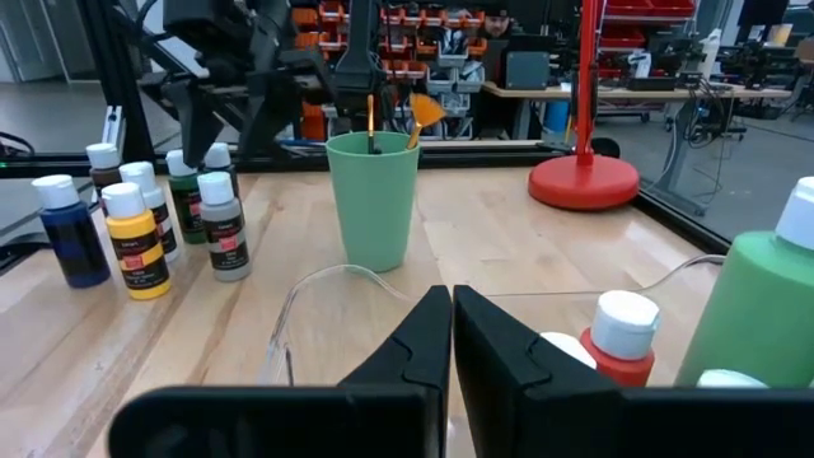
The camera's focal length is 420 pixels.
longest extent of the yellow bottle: 10.2 centimeters
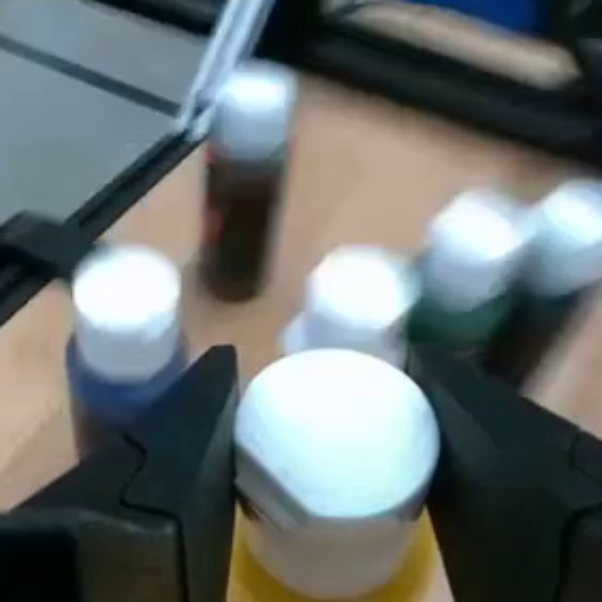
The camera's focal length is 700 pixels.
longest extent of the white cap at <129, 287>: 3.4 centimeters
